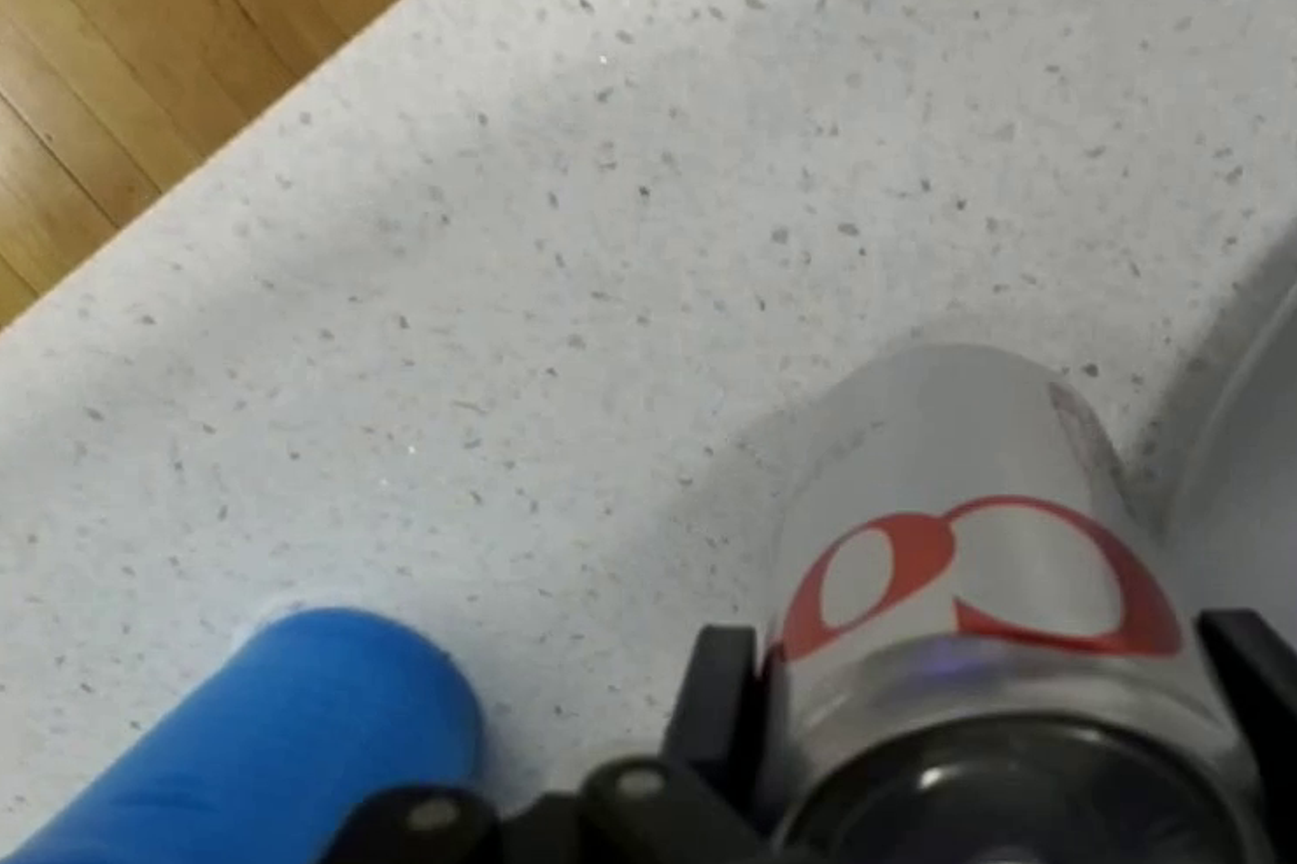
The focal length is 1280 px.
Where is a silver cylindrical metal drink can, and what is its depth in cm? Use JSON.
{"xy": [1012, 771], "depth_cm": 13.3}
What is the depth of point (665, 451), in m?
0.254
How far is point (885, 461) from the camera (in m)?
0.178
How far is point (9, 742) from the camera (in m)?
0.312
